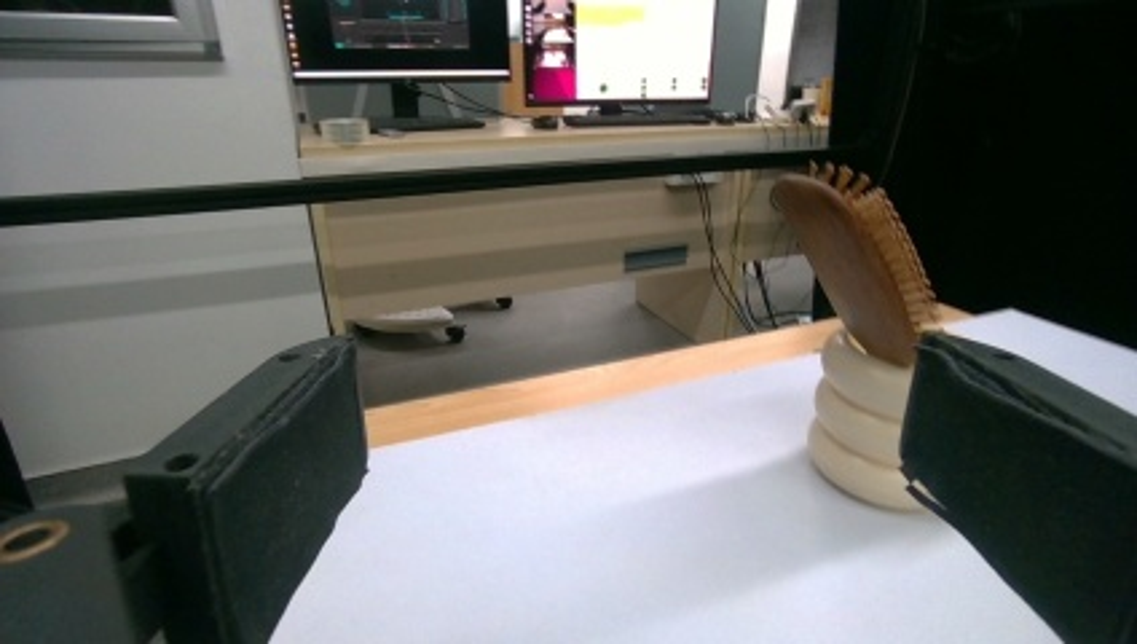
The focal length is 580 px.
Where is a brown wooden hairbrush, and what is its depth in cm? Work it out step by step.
Position in the image: (851, 232)
Endpoints: (821, 285), (907, 236)
Size in the image = √((907 − 821)² + (285 − 236)²) = 99 px
Physical size ≈ 5.3 cm
Distance = focal length × physical size / size in the image = 580 × 5.3 / 99 = 31.1 cm
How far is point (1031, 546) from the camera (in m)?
0.071
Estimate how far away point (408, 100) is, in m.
1.751
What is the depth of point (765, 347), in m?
0.633
